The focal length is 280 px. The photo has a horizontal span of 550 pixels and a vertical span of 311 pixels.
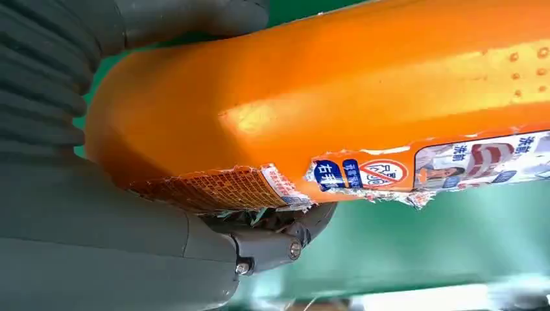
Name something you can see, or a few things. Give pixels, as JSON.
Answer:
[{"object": "orange bottle", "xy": [338, 96]}]

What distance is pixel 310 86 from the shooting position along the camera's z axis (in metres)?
0.084
